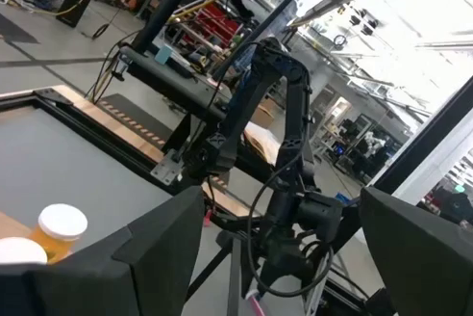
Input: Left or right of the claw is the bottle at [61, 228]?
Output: Left, judging by the image.
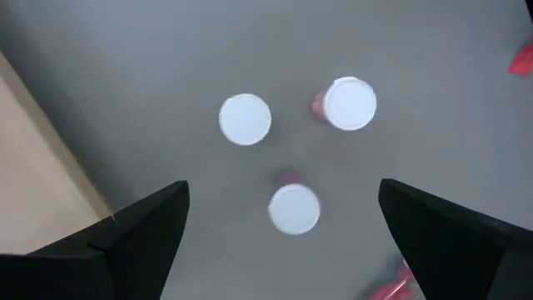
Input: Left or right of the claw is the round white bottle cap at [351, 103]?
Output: Right, judging by the image.
